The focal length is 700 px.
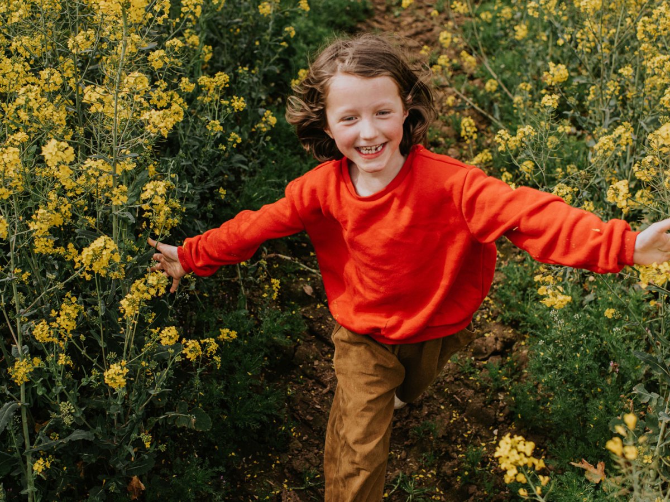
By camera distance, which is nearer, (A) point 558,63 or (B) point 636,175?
(B) point 636,175

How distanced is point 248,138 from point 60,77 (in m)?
1.82

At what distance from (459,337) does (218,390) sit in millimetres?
1167

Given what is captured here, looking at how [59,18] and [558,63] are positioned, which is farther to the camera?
[558,63]

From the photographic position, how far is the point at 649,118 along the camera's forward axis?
13.1ft

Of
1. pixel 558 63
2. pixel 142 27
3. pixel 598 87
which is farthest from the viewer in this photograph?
pixel 558 63

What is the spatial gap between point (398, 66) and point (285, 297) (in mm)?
1915

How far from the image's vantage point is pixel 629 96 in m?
4.22

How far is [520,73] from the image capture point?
551 centimetres

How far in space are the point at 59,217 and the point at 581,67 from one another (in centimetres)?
398

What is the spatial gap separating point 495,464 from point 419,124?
177cm

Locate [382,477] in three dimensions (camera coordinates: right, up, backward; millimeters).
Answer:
(198, -943, -2906)

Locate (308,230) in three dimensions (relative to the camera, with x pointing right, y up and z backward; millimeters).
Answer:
(-114, 88, -3020)

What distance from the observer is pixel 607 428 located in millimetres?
3307

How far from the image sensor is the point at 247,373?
3.60 m

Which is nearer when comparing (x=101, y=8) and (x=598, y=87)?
(x=101, y=8)

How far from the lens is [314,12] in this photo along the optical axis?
6.19 meters

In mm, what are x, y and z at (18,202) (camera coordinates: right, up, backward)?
(-1235, 189, -2730)

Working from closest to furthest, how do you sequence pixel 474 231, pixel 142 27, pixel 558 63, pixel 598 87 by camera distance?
1. pixel 474 231
2. pixel 142 27
3. pixel 598 87
4. pixel 558 63

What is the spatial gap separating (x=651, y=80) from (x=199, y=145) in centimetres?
257

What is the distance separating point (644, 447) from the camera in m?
2.37

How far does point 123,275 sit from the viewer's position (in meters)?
2.59

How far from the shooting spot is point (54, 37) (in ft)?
10.3
